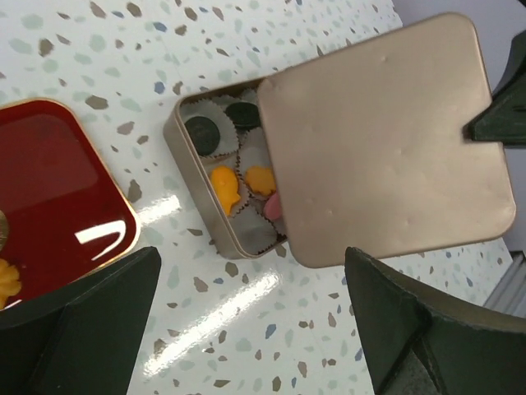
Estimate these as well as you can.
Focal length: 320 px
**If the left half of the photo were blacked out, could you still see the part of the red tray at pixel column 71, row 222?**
No

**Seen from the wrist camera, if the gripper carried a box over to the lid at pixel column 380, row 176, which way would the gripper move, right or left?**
Right

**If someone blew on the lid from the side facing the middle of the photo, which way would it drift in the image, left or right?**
Right

